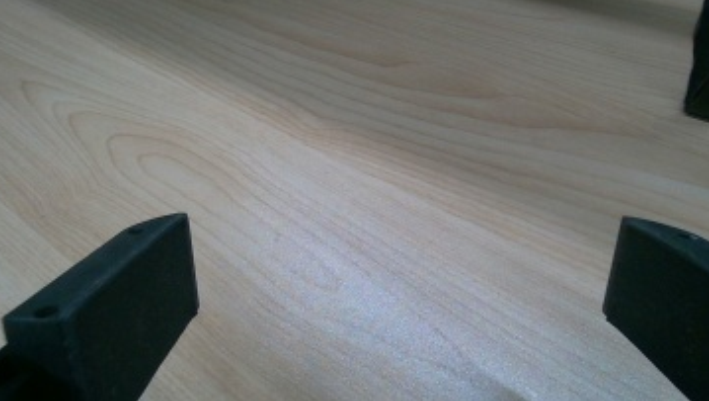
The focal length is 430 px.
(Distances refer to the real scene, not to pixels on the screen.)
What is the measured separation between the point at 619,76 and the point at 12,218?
0.170 metres

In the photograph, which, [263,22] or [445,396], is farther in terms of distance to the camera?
[263,22]

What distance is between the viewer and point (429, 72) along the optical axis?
0.136m

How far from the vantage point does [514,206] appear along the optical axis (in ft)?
0.316

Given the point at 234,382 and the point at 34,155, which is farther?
the point at 34,155

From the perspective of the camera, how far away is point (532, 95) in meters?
0.127

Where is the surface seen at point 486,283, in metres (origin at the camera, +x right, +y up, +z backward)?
(0.026, -0.016, -0.083)

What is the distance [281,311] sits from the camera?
79 millimetres

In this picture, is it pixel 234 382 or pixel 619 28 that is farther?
pixel 619 28

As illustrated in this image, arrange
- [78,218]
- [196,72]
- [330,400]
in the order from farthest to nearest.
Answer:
1. [196,72]
2. [78,218]
3. [330,400]

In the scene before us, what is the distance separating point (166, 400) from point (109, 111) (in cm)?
8.7

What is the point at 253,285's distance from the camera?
0.083 m

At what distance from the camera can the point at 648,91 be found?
0.129 m

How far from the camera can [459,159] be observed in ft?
0.353

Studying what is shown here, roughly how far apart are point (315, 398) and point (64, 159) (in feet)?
0.285

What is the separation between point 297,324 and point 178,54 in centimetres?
10.8

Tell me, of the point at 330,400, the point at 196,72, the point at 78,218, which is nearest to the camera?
the point at 330,400

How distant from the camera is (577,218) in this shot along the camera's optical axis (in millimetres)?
94

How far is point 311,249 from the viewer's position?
0.088 m

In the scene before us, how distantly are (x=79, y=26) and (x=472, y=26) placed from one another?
144 millimetres

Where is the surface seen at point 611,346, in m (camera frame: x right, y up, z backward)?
(0.045, -0.025, -0.074)

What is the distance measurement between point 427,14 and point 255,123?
88 mm

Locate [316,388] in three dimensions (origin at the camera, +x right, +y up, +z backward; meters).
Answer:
(-0.006, -0.030, -0.069)
